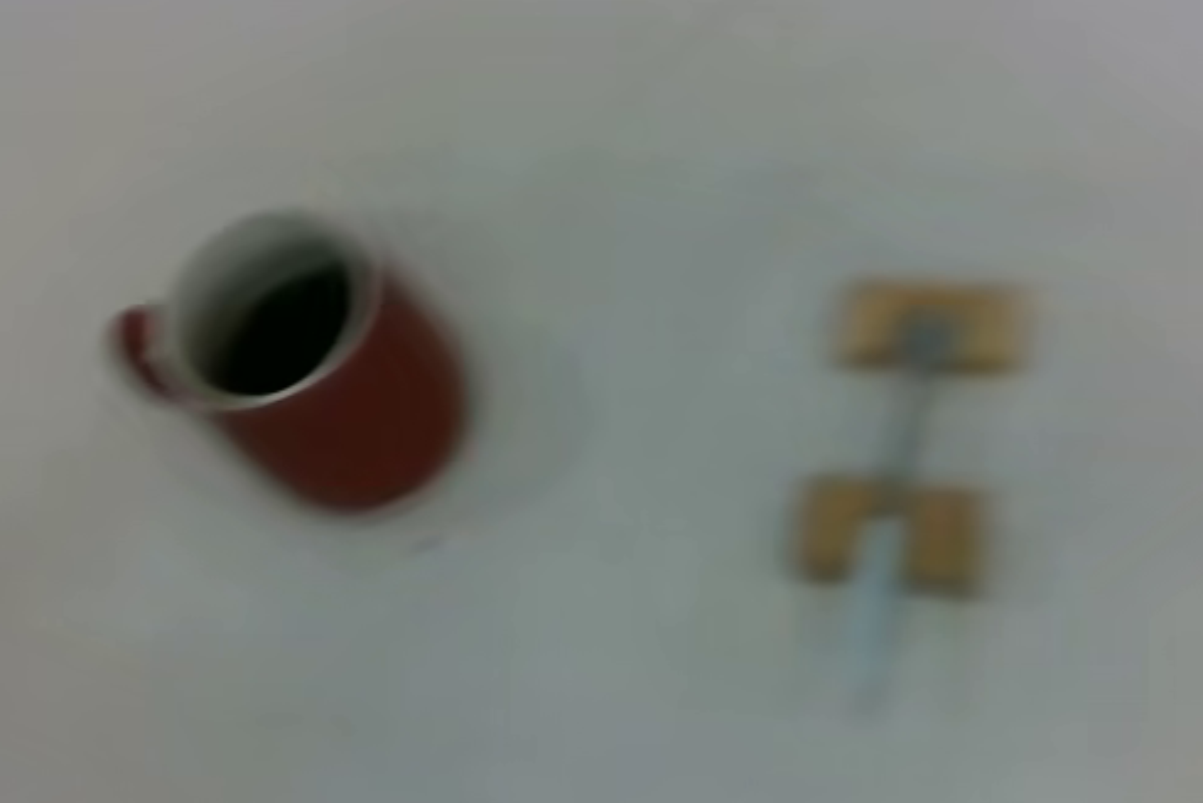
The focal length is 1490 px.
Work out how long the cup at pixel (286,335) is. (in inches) I'd guess 4.5 inches.
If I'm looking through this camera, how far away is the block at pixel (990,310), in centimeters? 53.1 centimeters from the camera.
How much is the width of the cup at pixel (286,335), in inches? Probably around 3.1 inches.
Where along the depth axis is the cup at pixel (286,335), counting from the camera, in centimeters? I'd say 54.8 centimeters.
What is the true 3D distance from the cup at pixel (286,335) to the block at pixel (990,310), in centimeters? About 25.4 centimeters.
